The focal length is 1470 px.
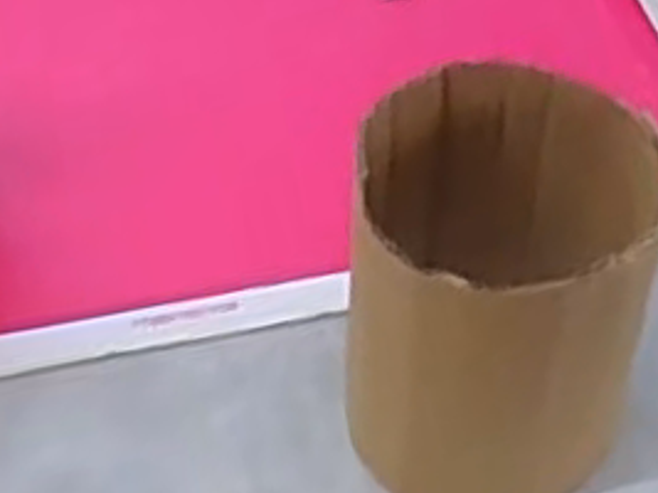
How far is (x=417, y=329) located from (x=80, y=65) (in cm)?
22.9

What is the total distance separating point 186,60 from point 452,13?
108mm

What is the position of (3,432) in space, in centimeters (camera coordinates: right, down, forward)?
(-9.6, 5.5, 46.2)

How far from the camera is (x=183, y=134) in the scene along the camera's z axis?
541 millimetres

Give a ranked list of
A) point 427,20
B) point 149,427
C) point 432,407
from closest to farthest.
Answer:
point 432,407 < point 149,427 < point 427,20

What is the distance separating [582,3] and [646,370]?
17.9 cm

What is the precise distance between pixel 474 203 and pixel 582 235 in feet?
0.114

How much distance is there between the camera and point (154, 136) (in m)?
0.539

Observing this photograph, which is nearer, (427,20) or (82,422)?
(82,422)

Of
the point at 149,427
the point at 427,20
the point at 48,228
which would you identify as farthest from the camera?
the point at 427,20

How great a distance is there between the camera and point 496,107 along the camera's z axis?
423 millimetres

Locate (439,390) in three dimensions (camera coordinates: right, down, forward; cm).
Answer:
(2.9, 3.8, 39.1)

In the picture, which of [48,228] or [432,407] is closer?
[432,407]

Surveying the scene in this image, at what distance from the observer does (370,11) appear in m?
0.590

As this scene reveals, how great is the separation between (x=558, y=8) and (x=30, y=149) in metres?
0.215

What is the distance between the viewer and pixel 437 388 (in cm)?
39.2

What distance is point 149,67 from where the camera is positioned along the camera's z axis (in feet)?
1.833

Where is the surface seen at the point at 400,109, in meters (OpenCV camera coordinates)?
(0.020, -0.038, 0.413)

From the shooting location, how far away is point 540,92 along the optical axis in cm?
41.8

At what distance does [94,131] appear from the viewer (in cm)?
53.8

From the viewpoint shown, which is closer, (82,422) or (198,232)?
(82,422)

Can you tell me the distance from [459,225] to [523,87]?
0.058m

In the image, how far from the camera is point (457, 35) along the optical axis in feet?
1.896
